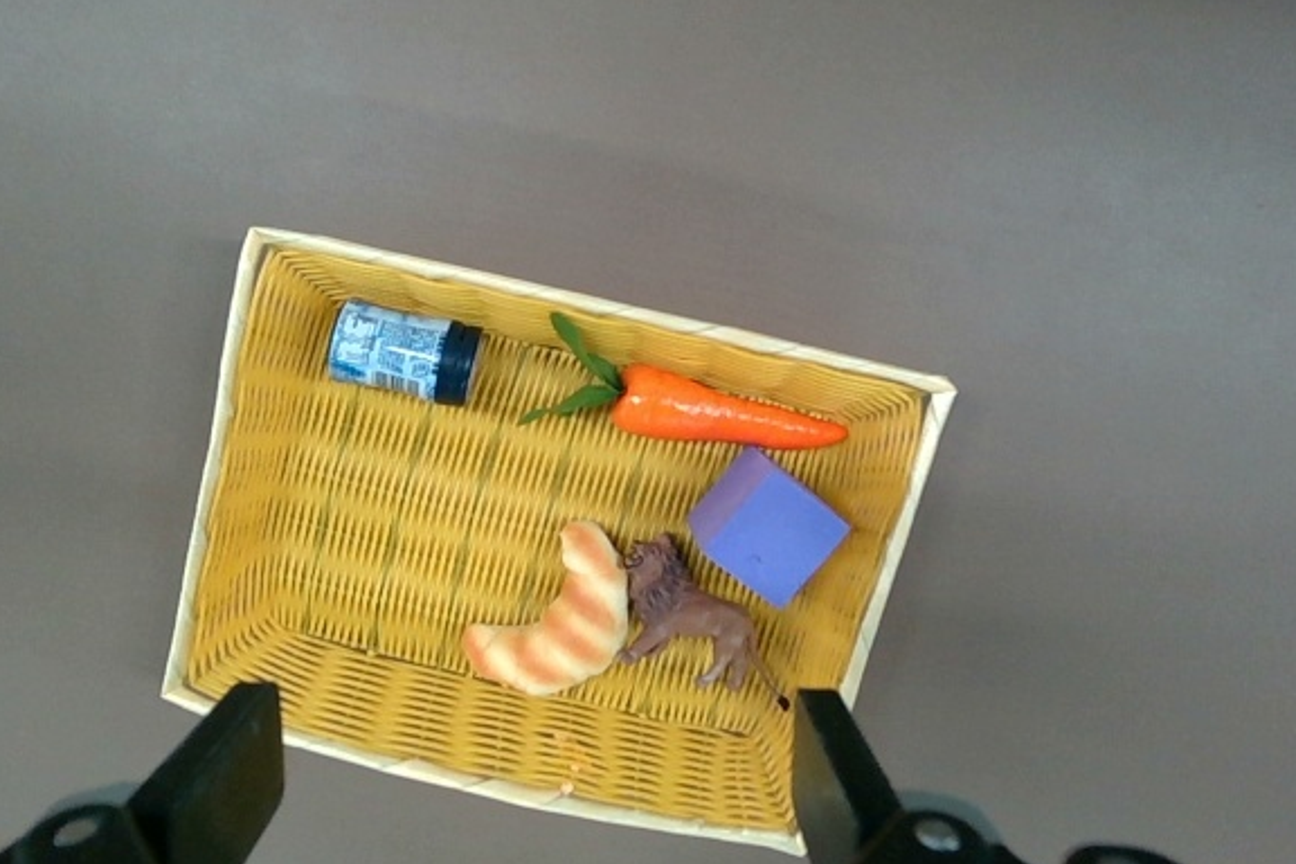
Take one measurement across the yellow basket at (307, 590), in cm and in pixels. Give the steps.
Actual size ≈ 28.5 cm
Edge pixels: (493, 793), (602, 301)
Apparent size = √((602 - 493)² + (793 - 301)²) = 504 px
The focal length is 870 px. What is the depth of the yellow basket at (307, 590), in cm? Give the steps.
Distance from the camera = focal length · actual size / apparent size = 870 · 28.5 / 504 = 49.2 cm
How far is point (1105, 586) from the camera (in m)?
0.546
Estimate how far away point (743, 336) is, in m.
0.454
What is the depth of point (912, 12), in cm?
50.1
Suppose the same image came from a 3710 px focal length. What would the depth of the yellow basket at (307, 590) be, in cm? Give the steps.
Distance from the camera = focal length · actual size / apparent size = 3710 · 28.5 / 504 = 209.8 cm
